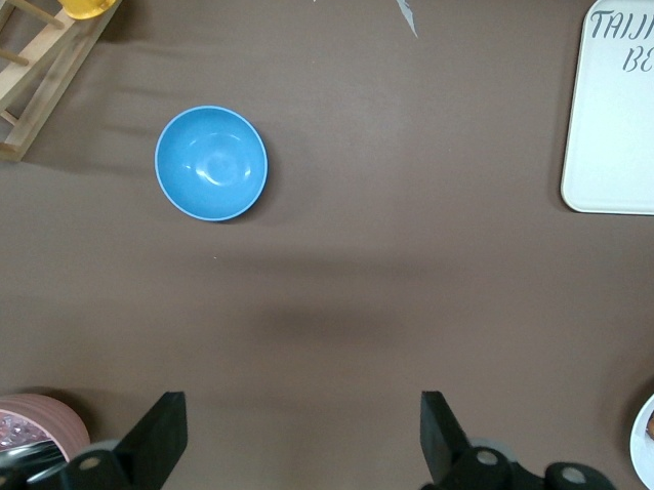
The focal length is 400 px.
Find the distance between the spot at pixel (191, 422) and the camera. about 58.6 centimetres
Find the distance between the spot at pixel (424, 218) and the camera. about 53.2 centimetres
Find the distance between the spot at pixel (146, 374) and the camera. about 57.4 centimetres
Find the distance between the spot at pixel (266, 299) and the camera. about 55.3 centimetres
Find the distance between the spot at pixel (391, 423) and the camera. about 58.1 centimetres
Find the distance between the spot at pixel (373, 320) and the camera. about 55.6 centimetres
